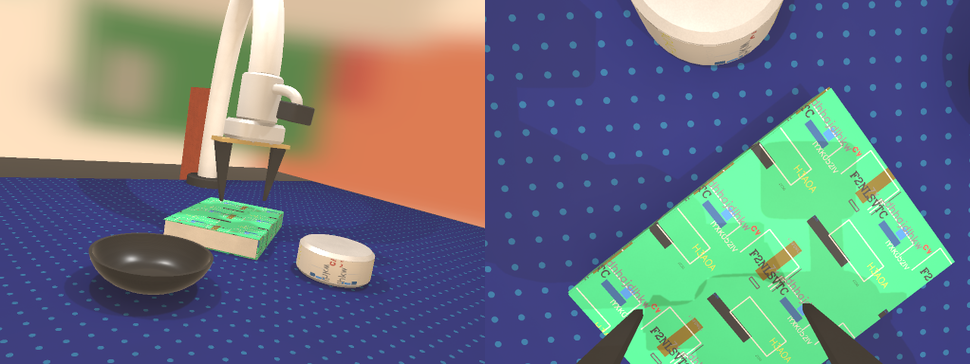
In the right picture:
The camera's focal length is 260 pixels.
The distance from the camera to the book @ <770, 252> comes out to 14.2 centimetres.
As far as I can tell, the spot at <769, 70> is 15.9 centimetres from the camera.
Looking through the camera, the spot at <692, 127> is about 15.9 centimetres away.
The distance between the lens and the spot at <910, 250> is 14.5 centimetres.
